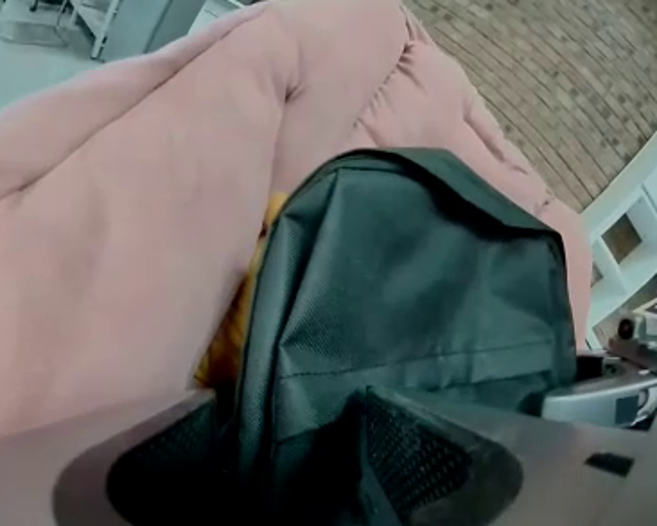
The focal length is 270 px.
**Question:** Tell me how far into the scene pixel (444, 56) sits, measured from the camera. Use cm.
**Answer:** It's 33.3 centimeters away.

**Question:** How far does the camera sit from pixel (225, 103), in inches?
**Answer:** Pixel (225, 103) sits about 5.7 inches away.

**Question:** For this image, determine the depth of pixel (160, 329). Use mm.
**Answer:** Its depth is about 95 millimeters.

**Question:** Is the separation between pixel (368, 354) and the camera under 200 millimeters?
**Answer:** yep

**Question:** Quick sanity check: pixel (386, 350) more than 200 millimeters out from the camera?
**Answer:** nope

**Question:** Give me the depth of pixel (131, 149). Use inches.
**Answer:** It's roughly 3.6 inches from the lens.

